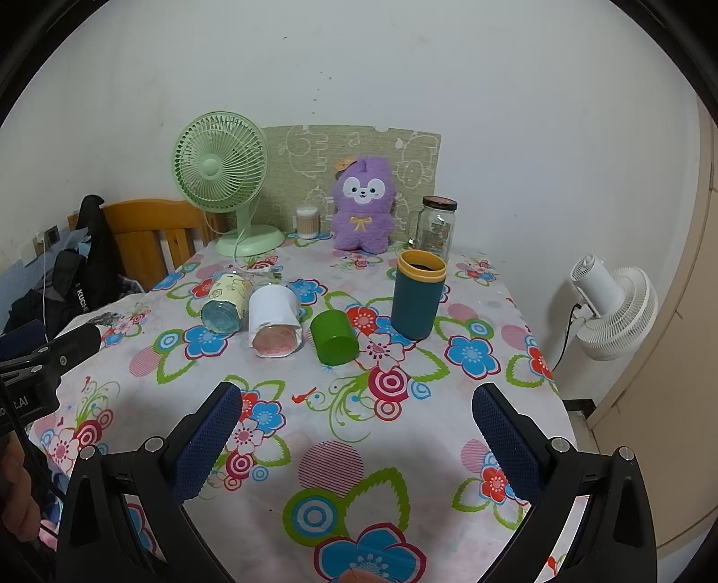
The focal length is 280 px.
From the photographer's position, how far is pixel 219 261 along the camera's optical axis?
0.547m

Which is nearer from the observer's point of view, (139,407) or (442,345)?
(139,407)

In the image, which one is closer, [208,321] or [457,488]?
[457,488]

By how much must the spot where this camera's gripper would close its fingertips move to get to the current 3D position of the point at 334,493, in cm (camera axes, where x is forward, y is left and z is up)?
(6.8, 2.1, -12.4)

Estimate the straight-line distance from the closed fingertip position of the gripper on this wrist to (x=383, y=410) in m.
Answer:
0.165

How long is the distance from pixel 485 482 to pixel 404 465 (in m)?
0.082

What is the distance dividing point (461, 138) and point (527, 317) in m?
0.571

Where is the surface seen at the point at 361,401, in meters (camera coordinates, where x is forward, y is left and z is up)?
(0.285, -0.005, -0.102)

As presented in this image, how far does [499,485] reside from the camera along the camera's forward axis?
196 millimetres

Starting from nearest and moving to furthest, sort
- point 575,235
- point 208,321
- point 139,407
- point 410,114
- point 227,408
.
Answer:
point 227,408 < point 139,407 < point 208,321 < point 410,114 < point 575,235

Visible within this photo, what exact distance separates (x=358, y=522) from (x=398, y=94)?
2.414 ft

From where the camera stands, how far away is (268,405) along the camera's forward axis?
0.271 meters

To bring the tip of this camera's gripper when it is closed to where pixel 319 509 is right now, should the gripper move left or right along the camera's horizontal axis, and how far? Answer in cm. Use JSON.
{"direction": "left", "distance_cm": 3.3}

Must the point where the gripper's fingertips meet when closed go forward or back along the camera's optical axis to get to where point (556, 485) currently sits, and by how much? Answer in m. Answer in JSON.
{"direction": "back", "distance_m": 0.084}

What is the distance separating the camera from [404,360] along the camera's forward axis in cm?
33.9

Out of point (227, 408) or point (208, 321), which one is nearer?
point (227, 408)

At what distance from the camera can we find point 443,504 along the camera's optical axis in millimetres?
187

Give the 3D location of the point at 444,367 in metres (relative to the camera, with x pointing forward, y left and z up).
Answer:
(0.329, -0.109, -0.077)

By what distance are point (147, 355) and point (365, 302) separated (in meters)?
0.348

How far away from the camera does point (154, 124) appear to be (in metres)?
0.537

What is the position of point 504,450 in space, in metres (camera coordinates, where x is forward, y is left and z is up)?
(0.076, -0.051, -0.050)

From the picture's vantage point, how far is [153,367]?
0.291m

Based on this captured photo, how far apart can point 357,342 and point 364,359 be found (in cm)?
3.3

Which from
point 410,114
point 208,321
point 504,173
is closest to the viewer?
point 208,321

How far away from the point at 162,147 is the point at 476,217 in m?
0.935

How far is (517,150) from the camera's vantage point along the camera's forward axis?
51.4 cm

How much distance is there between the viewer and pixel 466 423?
10.23 inches
